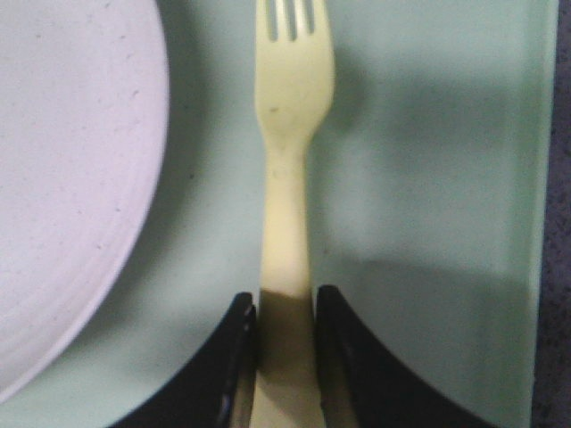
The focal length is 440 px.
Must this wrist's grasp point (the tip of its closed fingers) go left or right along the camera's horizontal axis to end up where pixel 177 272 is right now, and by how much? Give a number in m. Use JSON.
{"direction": "left", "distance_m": 0.038}

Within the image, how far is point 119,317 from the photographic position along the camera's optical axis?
14.7 cm

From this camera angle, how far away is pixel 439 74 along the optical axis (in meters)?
0.149

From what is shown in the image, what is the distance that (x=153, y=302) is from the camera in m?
0.146

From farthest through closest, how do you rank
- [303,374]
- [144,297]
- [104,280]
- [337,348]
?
[144,297] → [104,280] → [303,374] → [337,348]

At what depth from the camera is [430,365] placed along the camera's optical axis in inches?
5.41

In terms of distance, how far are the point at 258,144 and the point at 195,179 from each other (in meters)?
0.025

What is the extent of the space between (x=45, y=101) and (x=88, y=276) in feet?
0.216

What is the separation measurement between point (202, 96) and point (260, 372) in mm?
95

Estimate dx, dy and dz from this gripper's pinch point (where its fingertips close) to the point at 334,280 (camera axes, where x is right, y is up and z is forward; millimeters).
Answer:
(14, 7, 27)

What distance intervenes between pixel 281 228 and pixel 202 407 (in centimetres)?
5.8

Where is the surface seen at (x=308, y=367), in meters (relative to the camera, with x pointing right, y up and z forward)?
(0.006, -0.039, 0.105)

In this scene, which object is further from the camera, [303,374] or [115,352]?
[115,352]

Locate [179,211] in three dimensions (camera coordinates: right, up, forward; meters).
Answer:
(-0.035, -0.003, 0.150)

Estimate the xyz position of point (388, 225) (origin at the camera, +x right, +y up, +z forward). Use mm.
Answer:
(35, -7, 144)

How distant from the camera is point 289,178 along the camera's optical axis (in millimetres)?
122

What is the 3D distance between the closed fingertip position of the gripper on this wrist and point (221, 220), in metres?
0.047

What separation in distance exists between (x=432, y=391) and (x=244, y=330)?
3.9 cm

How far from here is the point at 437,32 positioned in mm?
151

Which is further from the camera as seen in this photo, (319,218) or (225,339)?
(319,218)

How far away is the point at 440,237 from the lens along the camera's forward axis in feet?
0.467

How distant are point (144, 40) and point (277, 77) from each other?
4.5 centimetres

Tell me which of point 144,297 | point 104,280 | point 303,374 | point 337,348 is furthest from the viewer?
point 144,297

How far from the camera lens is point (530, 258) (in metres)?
0.135

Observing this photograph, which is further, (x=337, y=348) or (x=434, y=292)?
(x=434, y=292)

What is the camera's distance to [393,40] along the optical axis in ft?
0.499

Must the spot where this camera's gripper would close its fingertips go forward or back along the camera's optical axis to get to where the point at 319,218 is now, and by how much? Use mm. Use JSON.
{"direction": "forward", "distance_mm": 29}
